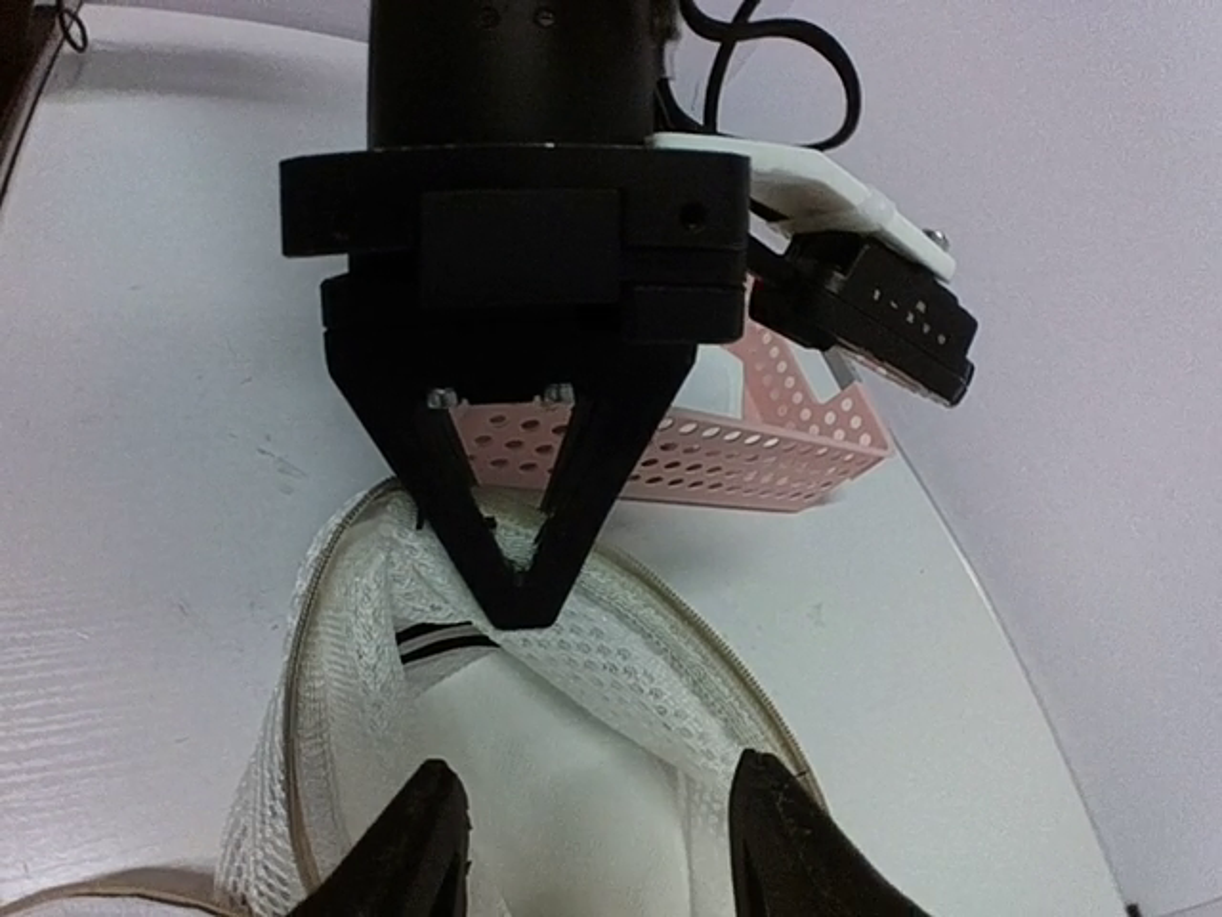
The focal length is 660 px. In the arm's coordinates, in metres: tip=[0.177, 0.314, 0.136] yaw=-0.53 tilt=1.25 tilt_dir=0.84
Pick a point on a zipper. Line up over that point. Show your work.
Zipper: at (308, 868)
Going straight down, the gripper lands at: (379, 860)
Error right in the image ≈ -0.033 m
Error up in the image ≈ -0.013 m
Image right, in the arm's axes = (cos(yaw), sin(yaw)) = (cos(-0.53), sin(-0.53)) = (0.863, -0.506)
Image up, in the arm's axes = (-sin(yaw), cos(yaw)) = (0.506, 0.863)
Move = error right × image right + error up × image up = -0.033 × (0.863, -0.506) + (-0.013) × (0.506, 0.863) = (-0.035, 0.005) m
Goal = tip + move = (0.177, 0.314) + (-0.035, 0.005) = (0.142, 0.319) m
Distance to move = √((-0.035)² + 0.005²) = 0.035 m
Lined up to begin with (within 0.02 m)? 0.035 ≥ 0.02, so no
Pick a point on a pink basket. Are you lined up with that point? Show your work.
Pink basket: at (795, 447)
Going straight down, the gripper lands at: (379, 860)
Error right in the image ≈ 0.167 m
Error up in the image ≈ 0.210 m
Image right, in the arm's axes = (cos(yaw), sin(yaw)) = (cos(-0.53), sin(-0.53)) = (0.863, -0.506)
Image up, in the arm's axes = (-sin(yaw), cos(yaw)) = (0.506, 0.863)
Move = error right × image right + error up × image up = 0.167 × (0.863, -0.506) + 0.210 × (0.506, 0.863) = (0.250, 0.097) m
Goal = tip + move = (0.177, 0.314) + (0.250, 0.097) = (0.427, 0.411) m
Distance to move = √(0.250² + 0.097²) = 0.268 m
Lined up (within 0.02 m)? 0.268 ≥ 0.02, so no
